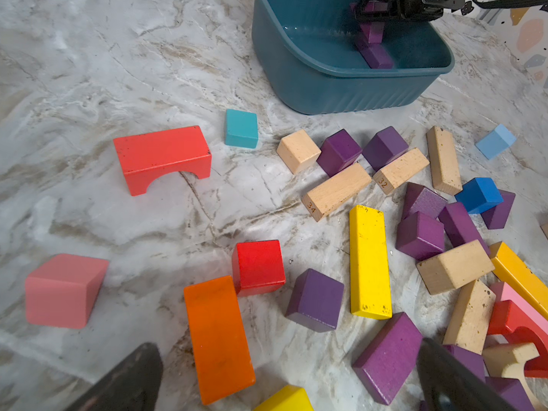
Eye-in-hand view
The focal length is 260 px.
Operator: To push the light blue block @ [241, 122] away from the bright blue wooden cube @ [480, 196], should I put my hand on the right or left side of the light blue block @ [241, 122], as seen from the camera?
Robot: right
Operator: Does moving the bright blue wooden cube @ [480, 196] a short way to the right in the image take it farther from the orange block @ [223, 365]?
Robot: yes
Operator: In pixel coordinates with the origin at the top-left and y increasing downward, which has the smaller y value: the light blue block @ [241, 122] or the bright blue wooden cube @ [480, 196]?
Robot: the light blue block
